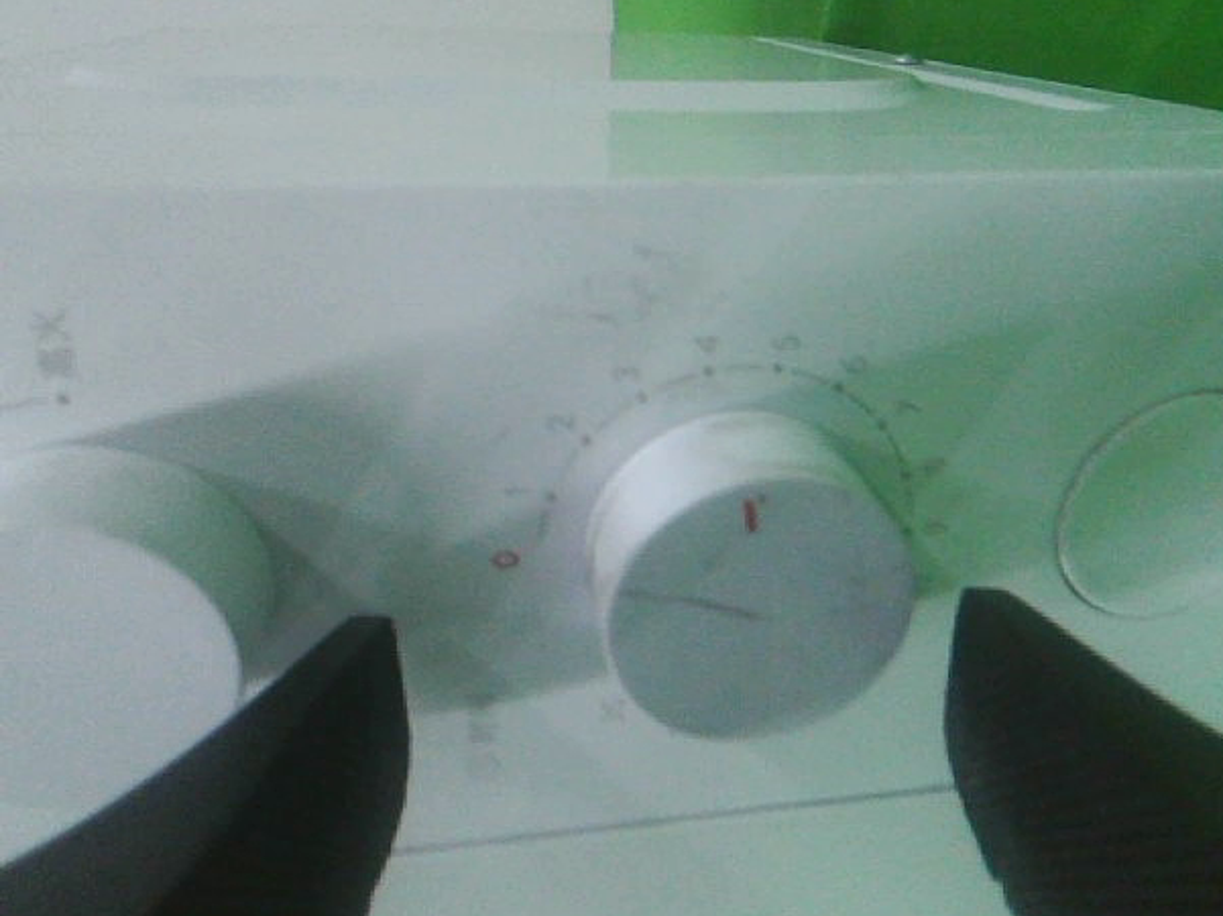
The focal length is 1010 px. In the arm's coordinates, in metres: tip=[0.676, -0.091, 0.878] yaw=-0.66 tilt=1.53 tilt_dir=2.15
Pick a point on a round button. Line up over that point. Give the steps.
Round button: pixel (1179, 499)
Spot straight below the gripper: (692, 677)
Gap right in the picture ≈ -0.005 m (measured parallel to the ground, though from here the point appears right of the landing spot)
Gap up in the picture ≈ 0.020 m
Picture right, in the arm's axes = (cos(yaw), sin(yaw)) = (cos(-0.66), sin(-0.66)) = (0.790, -0.613)
Picture up, in the arm's axes = (-sin(yaw), cos(yaw)) = (0.613, 0.790)
Move = gap right × picture right + gap up × picture up = -0.005 × (0.790, -0.613) + 0.020 × (0.613, 0.790) = (0.008, 0.019) m
Target = tip + move = (0.676, -0.091) + (0.008, 0.019) = (0.684, -0.072) m
Distance to move = √(0.008² + 0.019²) = 0.021 m
Lined up to begin with (within 0.02 m)? 0.021 ≥ 0.02, so no
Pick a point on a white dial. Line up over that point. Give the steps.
White dial: pixel (751, 575)
Spot straight below the gripper: (692, 677)
Gap right in the picture ≈ 0.010 m
Gap up in the picture ≈ 0.013 m
Picture right, in the arm's axes = (cos(yaw), sin(yaw)) = (cos(-0.66), sin(-0.66)) = (0.790, -0.613)
Picture up, in the arm's axes = (-sin(yaw), cos(yaw)) = (0.613, 0.790)
Move = gap right × picture right + gap up × picture up = 0.010 × (0.790, -0.613) + 0.013 × (0.613, 0.790) = (0.016, 0.004) m
Target = tip + move = (0.676, -0.091) + (0.016, 0.004) = (0.692, -0.087) m
Distance to move = √(0.016² + 0.004²) = 0.016 m
Lined up to begin with (within 0.02 m)? 0.016 < 0.02, so yes
